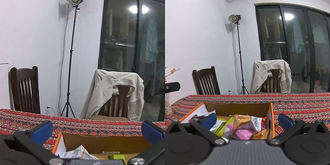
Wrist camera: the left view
What's the distance to the spot at pixel [115, 37] from the camera position, in feet? No need to be exact. Tell me briefly.
In camera coordinates, the spot at pixel [115, 37] has a depth of 7 feet.
What's the distance to the spot at pixel [159, 47] from the camera position, in feet? No need to be exact. Tell me briefly.
In camera coordinates, the spot at pixel [159, 47] has a depth of 7 feet.
What's the distance to the spot at pixel [53, 1] from the camera position, in feet? No need to be exact. Tell me briefly.
In camera coordinates, the spot at pixel [53, 1] has a depth of 4 feet.
What's the distance to the spot at pixel [29, 98] from the camera position, in feet? No need to be exact. Tell me briefly.
In camera coordinates, the spot at pixel [29, 98] has a depth of 3 feet.
What's the distance to the spot at pixel [108, 23] from the camera position, in feet? No need to be exact. Tell me briefly.
In camera coordinates, the spot at pixel [108, 23] has a depth of 7 feet.
